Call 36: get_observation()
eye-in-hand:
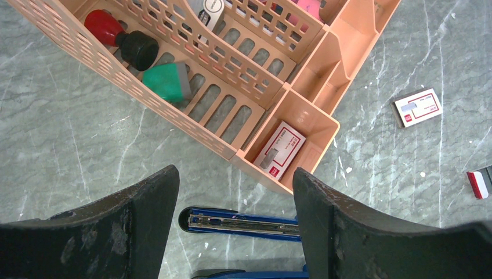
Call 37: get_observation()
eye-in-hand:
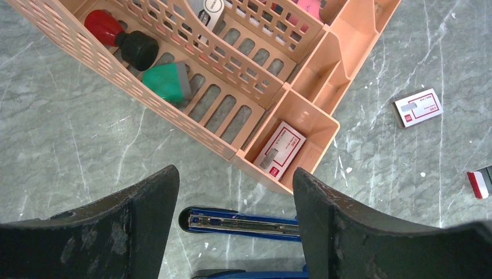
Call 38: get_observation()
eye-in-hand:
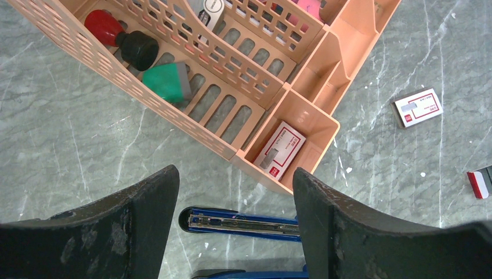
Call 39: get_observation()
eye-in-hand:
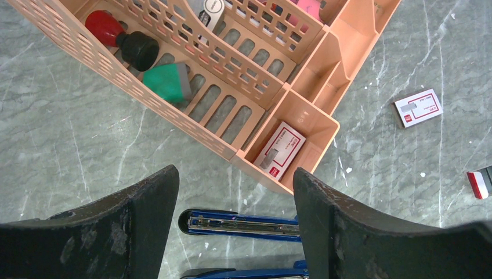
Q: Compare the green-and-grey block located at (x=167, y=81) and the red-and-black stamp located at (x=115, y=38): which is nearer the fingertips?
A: The green-and-grey block.
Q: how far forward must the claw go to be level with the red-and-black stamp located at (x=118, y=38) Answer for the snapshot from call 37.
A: 18 cm.
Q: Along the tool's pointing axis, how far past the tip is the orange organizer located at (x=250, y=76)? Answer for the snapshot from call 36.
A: 14 cm.
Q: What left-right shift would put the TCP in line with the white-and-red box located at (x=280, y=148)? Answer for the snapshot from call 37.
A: 5 cm to the right.
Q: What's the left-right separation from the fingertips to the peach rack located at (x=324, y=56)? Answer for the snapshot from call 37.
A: 10 cm to the right.
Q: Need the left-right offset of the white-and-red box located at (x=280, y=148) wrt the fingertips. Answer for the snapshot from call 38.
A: 5 cm to the right.
